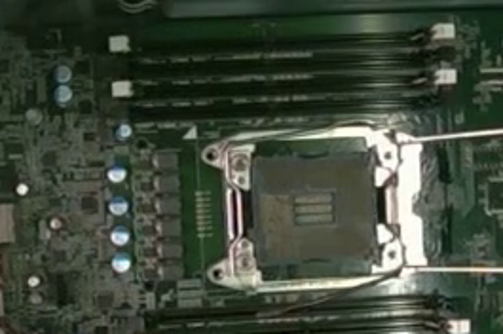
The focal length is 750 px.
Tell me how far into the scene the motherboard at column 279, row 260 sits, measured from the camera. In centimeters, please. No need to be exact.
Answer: Maybe 35 centimeters.
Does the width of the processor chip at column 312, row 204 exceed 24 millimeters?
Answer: Yes.
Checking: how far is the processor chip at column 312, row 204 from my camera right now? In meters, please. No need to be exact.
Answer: Maybe 0.35 meters.
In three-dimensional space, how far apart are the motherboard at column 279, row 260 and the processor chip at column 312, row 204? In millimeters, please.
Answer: I'd say 31 millimeters.
